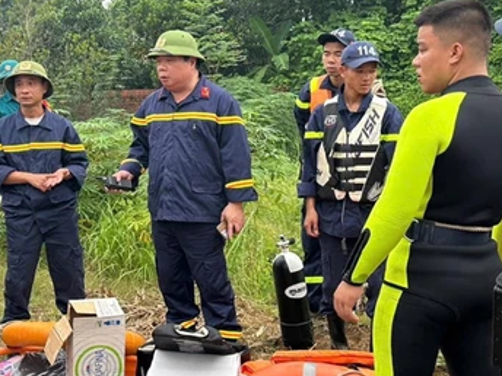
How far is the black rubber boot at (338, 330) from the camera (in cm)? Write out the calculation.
Opposite edges: (333, 311), (341, 349)
Actual size ≈ 28.4 cm
Size in pixels = √((341 − 333)² + (349 − 311)²) = 39 px
Focal length ≈ 730 px
Depth = focal length × actual size / size in pixels = 730 × 28.4 / 39 = 531.6 cm
